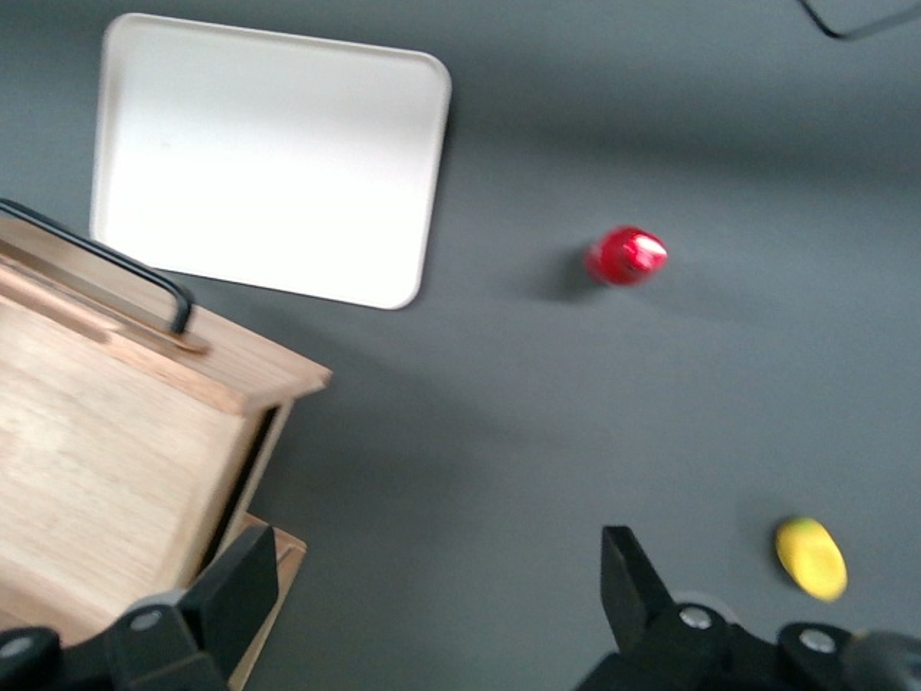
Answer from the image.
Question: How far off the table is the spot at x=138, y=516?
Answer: 20 centimetres

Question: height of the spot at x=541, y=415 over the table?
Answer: 0 centimetres

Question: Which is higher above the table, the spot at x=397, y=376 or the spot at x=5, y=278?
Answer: The spot at x=5, y=278

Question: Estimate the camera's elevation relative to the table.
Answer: 60 centimetres

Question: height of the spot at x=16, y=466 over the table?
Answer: 19 centimetres

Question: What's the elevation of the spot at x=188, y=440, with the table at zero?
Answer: 20 centimetres

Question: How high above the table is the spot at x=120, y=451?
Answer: 19 centimetres

